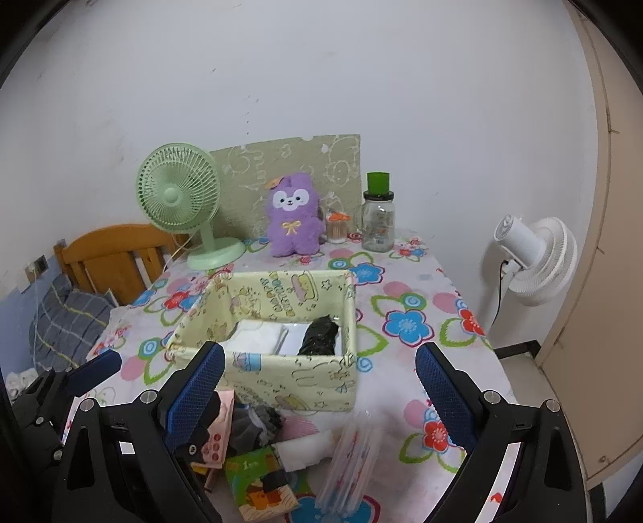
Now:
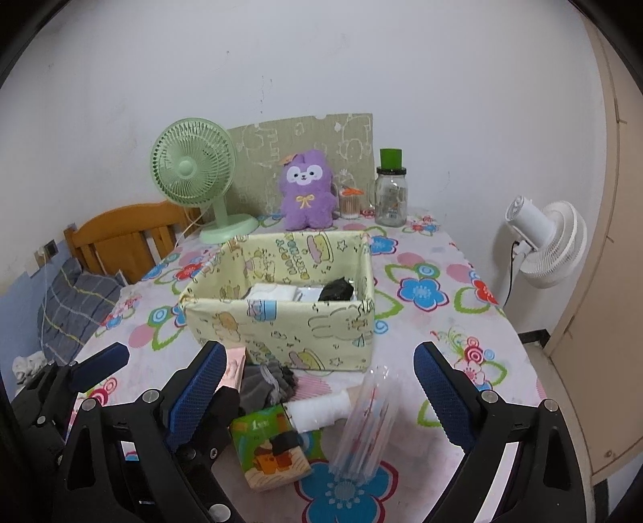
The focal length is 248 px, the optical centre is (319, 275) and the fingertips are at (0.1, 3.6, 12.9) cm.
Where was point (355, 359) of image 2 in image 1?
[339, 403]
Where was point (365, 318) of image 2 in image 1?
[347, 370]
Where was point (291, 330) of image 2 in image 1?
[276, 379]
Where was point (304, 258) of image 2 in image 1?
[289, 296]
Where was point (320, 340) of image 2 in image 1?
[305, 388]
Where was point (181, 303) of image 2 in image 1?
[170, 351]
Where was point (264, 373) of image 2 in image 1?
[252, 417]
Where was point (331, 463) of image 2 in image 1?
[317, 499]
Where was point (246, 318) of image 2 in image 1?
[232, 368]
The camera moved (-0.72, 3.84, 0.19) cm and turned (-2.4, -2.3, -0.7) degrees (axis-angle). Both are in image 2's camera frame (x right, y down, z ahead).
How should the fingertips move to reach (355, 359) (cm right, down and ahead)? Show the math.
Same point in image 1: (339, 403)
Lens distortion: too large to triangulate
Depth by eye ≈ 23.4 cm
Right of the camera ≈ 3.6 cm
Down from the camera ≈ 8.3 cm
Offset = (right, down, depth) - fingertips = (3.6, 8.3, 23.4) - (0.1, 3.6, 12.9) = (3.5, 4.7, 10.5) cm
Between the fingers? no
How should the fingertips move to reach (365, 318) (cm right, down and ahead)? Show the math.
Same point in image 1: (347, 370)
Lens distortion: too large to triangulate
Depth by eye ≈ 20.4 cm
Right of the camera = (x - centre x) * depth / focal length = (365 - 319) * 20.4 / 248 = 3.8 cm
Down from the camera = (y - centre y) * depth / focal length = (318 - 275) * 20.4 / 248 = 3.5 cm
Offset = (right, down, depth) - fingertips = (3.8, 3.5, 20.4) - (0.1, 3.6, 12.9) = (3.7, -0.1, 7.5) cm
Between the fingers? no
